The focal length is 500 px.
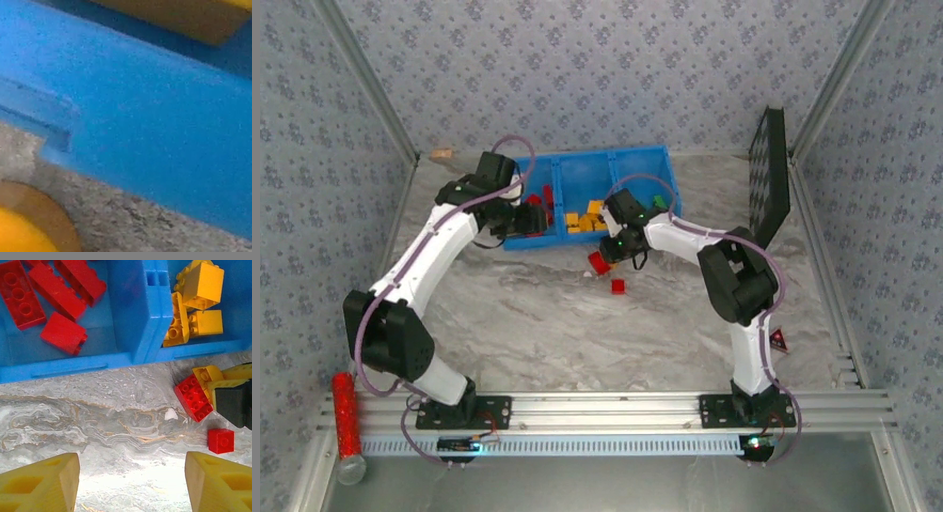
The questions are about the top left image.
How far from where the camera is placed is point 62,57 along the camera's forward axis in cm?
5.7

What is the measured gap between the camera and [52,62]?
5.6 centimetres

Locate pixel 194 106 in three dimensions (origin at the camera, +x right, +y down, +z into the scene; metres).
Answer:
(0.007, -0.002, 0.057)

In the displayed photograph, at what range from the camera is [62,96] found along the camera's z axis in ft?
0.186

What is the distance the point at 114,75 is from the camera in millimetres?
57

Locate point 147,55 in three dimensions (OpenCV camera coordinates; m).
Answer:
(0.002, -0.008, 0.057)

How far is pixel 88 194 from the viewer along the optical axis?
0.356 feet

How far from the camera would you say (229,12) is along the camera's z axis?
0.081 metres

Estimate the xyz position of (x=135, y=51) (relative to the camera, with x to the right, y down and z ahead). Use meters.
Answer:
(0.001, -0.008, 0.057)

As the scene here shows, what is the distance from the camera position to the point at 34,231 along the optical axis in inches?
3.01

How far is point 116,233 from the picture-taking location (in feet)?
0.356

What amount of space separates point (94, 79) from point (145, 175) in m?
0.012

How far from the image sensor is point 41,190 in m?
0.108
